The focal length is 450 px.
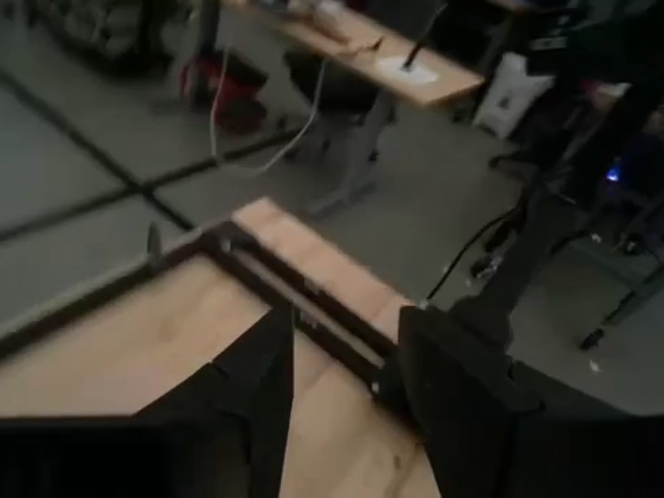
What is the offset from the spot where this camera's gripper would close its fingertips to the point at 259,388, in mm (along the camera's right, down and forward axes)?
(-15, 1, -44)

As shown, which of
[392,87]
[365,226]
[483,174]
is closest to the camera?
[392,87]

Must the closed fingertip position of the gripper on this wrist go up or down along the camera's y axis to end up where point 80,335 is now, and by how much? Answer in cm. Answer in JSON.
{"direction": "down", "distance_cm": 7.9}

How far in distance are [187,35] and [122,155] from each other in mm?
1233

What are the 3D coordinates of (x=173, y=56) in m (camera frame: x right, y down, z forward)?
(-1.069, -1.301, 2.958)

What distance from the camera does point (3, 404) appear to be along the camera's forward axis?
41.0 cm

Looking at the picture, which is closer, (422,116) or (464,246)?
(464,246)

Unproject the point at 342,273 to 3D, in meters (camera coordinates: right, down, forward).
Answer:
(0.015, 0.038, 0.712)

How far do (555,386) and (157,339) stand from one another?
1.707 feet

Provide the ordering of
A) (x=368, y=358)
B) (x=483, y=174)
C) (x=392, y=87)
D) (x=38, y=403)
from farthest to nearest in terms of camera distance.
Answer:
(x=483, y=174) > (x=392, y=87) > (x=368, y=358) > (x=38, y=403)

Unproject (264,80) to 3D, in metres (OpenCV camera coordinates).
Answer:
(-0.398, -0.991, 2.625)

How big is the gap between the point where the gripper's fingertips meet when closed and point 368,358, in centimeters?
49.8

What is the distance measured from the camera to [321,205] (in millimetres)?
2403

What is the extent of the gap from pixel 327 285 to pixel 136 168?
178.5 centimetres

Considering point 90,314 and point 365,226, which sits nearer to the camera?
point 90,314

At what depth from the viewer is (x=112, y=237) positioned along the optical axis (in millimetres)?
1753

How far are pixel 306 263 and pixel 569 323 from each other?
6.603 ft

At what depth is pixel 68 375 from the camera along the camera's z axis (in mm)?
452

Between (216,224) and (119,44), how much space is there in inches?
98.45

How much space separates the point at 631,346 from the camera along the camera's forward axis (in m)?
2.29

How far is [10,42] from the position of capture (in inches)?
101.94

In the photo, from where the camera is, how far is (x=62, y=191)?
72.67 inches

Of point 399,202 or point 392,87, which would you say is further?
point 399,202

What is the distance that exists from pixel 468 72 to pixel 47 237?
6.828 ft

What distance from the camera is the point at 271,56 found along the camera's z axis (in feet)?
11.08

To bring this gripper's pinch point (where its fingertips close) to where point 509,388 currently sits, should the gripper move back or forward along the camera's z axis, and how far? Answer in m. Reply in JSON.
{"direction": "back", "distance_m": 0.043}

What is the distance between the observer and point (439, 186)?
10.197 feet
